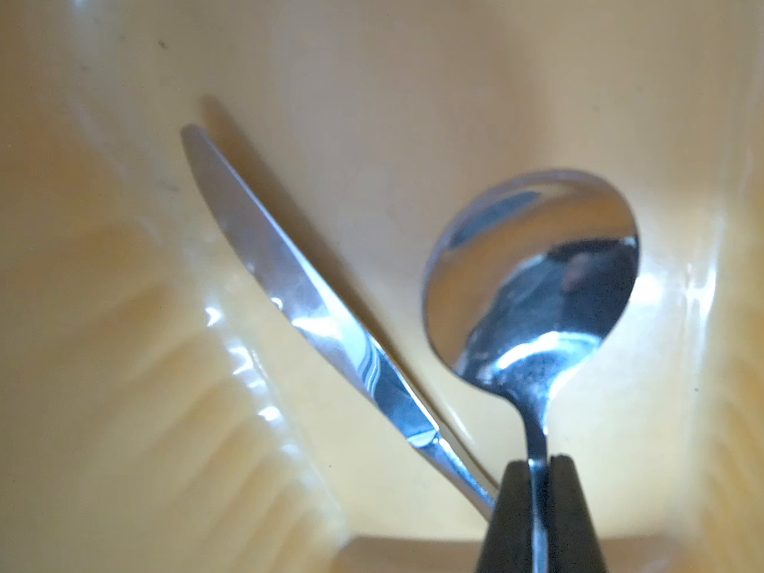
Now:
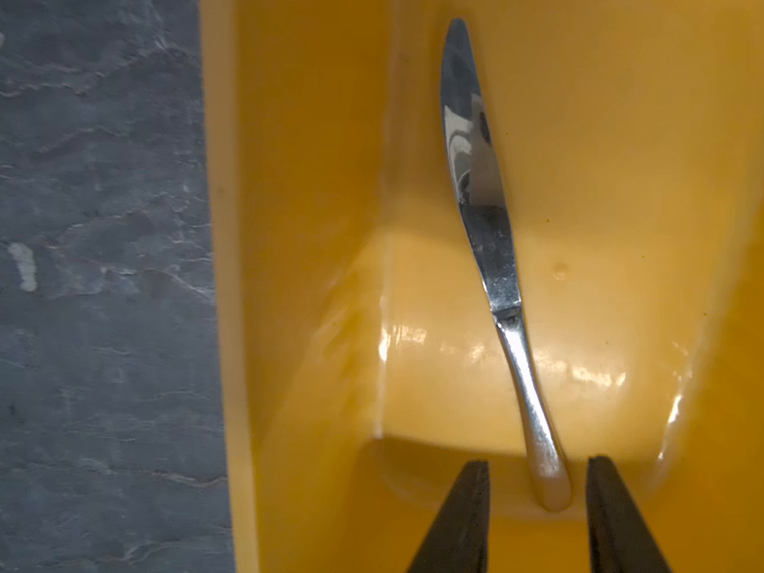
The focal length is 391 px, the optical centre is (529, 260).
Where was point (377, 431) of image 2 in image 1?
[344, 537]
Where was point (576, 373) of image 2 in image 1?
hidden
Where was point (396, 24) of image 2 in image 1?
[125, 153]
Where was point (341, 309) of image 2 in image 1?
[221, 484]
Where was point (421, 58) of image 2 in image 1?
[186, 180]
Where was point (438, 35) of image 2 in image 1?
[190, 144]
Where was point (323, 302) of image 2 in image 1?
[172, 509]
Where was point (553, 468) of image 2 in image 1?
hidden
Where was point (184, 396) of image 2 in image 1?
hidden
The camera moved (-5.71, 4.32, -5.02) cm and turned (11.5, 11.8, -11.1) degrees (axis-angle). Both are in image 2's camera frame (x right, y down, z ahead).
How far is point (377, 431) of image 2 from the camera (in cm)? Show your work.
Same point in image 1: (344, 537)
Lens distortion: small, but non-square pixels can throw off triangulation
Depth ≈ 16.3 cm
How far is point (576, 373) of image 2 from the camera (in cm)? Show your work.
Same point in image 1: hidden, so can't triangulate
Depth ≈ 16.4 cm
